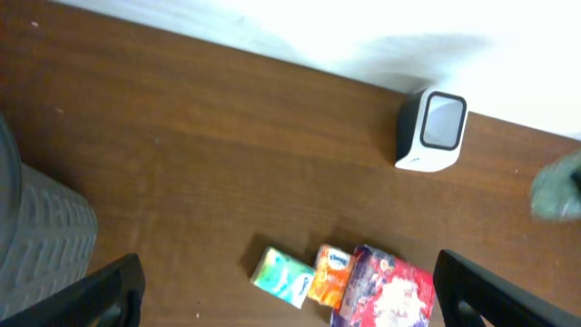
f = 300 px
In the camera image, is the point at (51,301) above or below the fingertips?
below
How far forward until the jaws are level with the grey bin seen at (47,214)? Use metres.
0.111
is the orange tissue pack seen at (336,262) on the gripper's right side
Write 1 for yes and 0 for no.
1
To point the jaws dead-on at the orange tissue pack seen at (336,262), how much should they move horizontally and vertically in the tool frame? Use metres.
0.065 right; 0.242 down
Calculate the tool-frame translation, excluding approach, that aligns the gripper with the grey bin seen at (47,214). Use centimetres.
18.5 left; 6.0 down
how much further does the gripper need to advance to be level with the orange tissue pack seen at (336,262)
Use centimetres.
24.7
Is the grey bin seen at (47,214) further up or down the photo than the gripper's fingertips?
up
